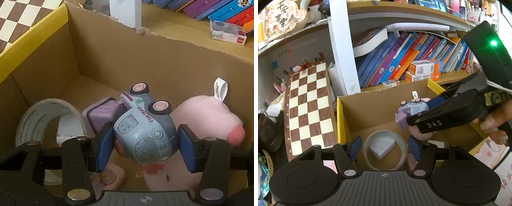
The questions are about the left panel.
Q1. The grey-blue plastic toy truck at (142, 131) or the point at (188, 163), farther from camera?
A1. grey-blue plastic toy truck at (142, 131)

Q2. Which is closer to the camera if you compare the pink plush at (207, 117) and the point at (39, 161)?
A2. point at (39, 161)

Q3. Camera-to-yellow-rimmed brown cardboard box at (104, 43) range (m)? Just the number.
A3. 0.243

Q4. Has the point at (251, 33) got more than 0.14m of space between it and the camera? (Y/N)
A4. Y

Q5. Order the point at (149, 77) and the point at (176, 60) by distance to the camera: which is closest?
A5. point at (176, 60)

